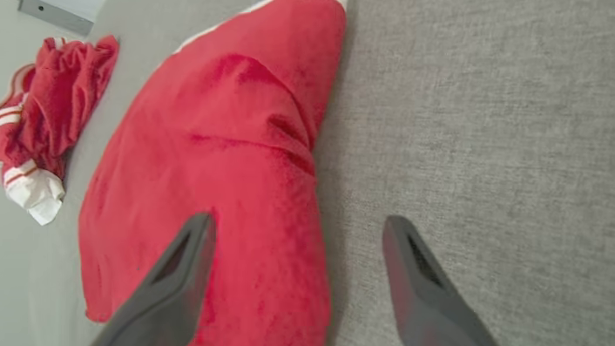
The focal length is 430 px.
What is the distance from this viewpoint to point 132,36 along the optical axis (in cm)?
39.7

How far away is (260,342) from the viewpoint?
15.0 centimetres

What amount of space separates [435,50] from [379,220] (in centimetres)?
6.6

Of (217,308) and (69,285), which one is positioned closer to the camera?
(217,308)

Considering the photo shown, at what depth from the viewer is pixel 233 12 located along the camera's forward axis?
0.267 metres

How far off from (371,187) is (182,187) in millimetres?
77

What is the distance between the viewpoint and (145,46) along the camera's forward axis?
36.1 cm

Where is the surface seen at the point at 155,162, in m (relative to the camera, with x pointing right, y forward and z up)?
(-0.068, 0.190, 0.004)

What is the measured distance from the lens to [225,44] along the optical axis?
173 millimetres

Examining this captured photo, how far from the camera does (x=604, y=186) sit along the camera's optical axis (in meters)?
0.112

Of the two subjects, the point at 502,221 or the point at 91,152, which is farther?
the point at 91,152

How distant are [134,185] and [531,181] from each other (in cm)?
16.3

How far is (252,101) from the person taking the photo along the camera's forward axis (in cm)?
15.8

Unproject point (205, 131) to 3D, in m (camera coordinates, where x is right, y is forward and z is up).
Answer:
(-0.040, 0.169, 0.016)

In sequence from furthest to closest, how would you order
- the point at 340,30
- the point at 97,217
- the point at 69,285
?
the point at 69,285
the point at 97,217
the point at 340,30

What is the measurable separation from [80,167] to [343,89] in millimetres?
330

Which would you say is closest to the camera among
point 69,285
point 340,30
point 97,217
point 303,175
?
point 303,175

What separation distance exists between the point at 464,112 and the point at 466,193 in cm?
2.7

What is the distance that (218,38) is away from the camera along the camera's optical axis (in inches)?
7.12

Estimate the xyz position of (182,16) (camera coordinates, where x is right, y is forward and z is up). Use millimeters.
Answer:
(-95, 323, 119)

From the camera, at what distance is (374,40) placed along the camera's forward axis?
0.585 ft

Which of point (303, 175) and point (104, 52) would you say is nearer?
point (303, 175)
